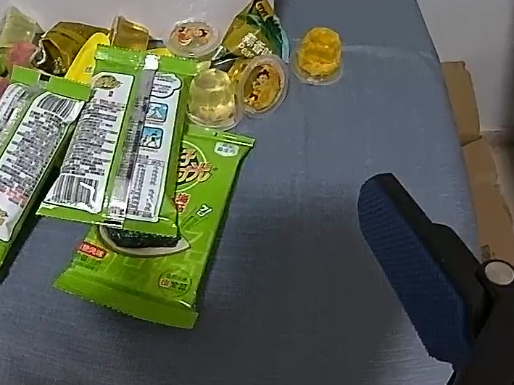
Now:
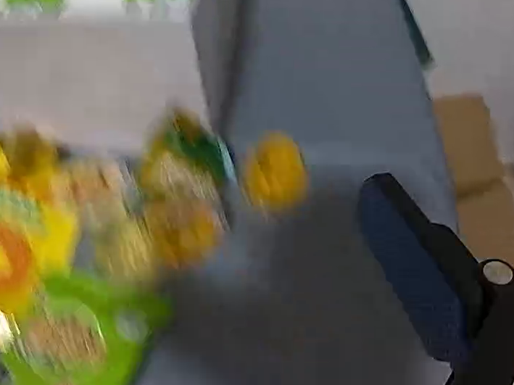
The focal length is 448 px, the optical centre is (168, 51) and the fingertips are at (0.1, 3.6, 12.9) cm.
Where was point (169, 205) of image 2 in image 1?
[248, 61]
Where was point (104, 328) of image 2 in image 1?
[206, 151]
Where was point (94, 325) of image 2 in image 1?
[198, 150]
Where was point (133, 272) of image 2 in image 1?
[225, 109]
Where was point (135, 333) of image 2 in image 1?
[230, 153]
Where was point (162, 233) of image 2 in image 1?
[242, 82]
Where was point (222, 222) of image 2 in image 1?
[285, 79]
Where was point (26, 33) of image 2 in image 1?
out of view
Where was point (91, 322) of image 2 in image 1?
[195, 148]
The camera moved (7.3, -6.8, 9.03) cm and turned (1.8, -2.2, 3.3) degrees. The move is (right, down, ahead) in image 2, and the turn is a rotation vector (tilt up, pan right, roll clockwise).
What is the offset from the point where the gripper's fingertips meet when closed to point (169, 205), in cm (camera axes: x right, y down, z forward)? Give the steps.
In image 1: (248, 61)
Lens distortion: small
With the camera's turn undone = (248, 61) rotated by (-1.8, 2.2, -3.3) degrees = (267, 70)
Parallax in y = 70 − 205 = -135 px
Pixels from centre = 70 − 51 = 19 px
Depth = (focal length × move down − pixels from centre × move ahead) ÷ parallax = (448 × (-6.8) − 19 × 9.03) ÷ (-135) = (-3046.4 − 171.57) ÷ (-135) = -3217.97 ÷ (-135) = 23.8 cm
Right of the camera ≈ 0.1 cm
Down from the camera ≈ 8.6 cm
Offset = (right, down, depth) − fingertips = (0.1, 8.6, 23.8) − (0.1, 3.6, 12.9) = (0.0, 5.0, 10.9) cm
Between the fingers? no
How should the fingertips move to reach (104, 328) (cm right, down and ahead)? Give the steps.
In image 1: (206, 151)
Lens distortion: too large to triangulate
Estimated depth ≈ 19.8 cm
Right of the camera ≈ -3.3 cm
Down from the camera ≈ 14.3 cm
Offset = (right, down, depth) − fingertips = (-3.3, 14.3, 19.8) − (0.1, 3.6, 12.9) = (-3.4, 10.7, 6.9) cm
Between the fingers? no
